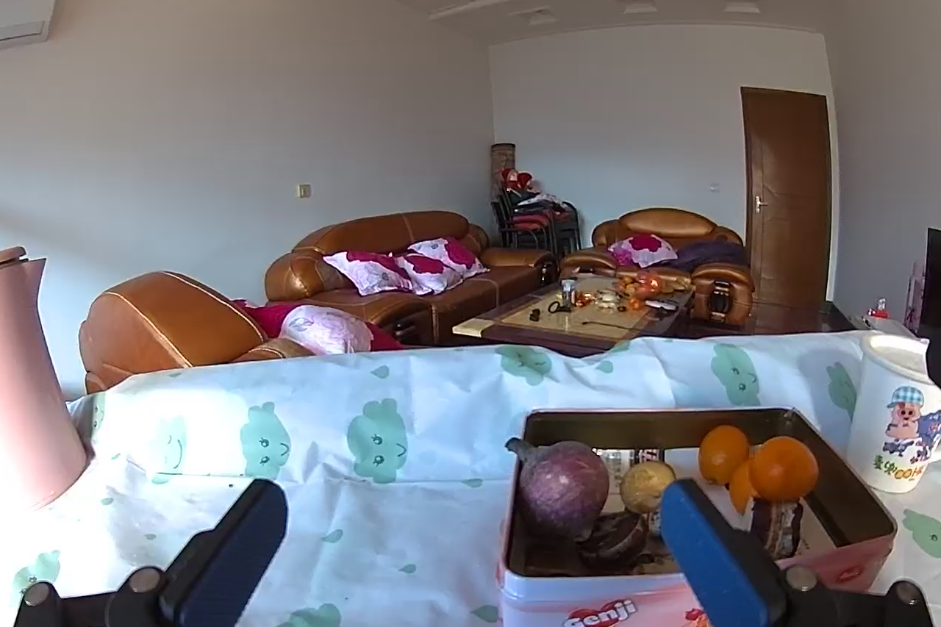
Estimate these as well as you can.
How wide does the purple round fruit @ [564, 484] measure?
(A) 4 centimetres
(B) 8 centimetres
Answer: A
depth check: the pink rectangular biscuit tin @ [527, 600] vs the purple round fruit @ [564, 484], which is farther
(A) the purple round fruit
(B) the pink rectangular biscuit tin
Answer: A
